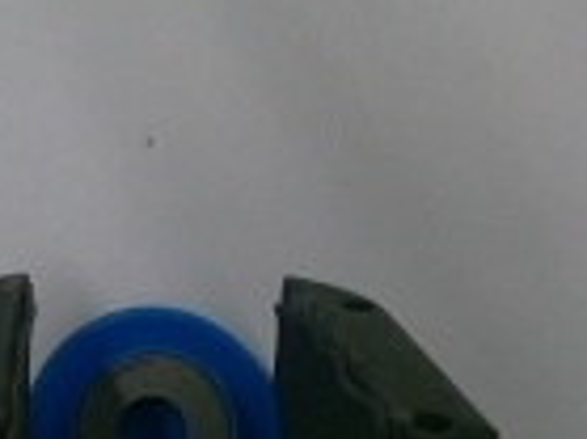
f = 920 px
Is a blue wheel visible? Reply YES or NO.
YES
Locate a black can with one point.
can't see any black can
